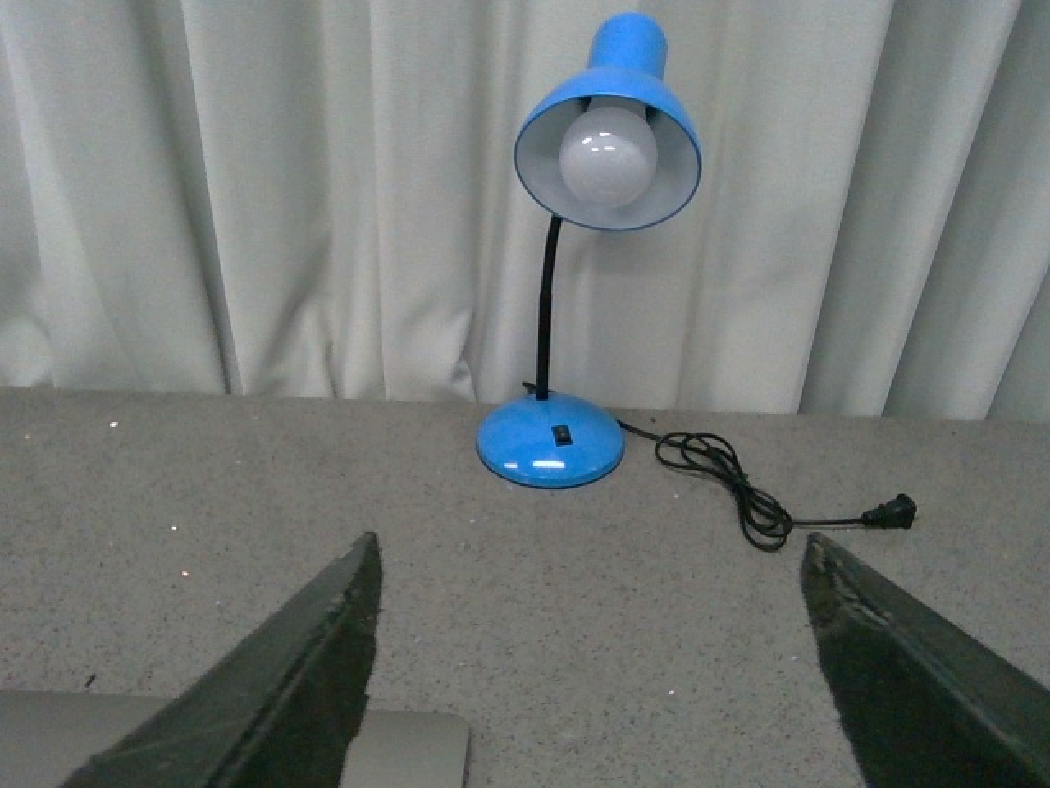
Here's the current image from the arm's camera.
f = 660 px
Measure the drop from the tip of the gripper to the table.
0.281 m
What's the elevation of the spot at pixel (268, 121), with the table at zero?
0.275 m
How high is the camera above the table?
0.351 m
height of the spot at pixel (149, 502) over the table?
0.000 m
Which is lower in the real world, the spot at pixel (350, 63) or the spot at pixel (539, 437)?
The spot at pixel (539, 437)
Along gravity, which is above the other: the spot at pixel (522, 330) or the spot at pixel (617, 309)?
The spot at pixel (617, 309)
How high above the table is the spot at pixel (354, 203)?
0.200 m
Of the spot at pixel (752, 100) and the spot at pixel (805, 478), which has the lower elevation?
The spot at pixel (805, 478)
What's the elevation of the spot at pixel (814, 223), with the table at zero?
0.196 m
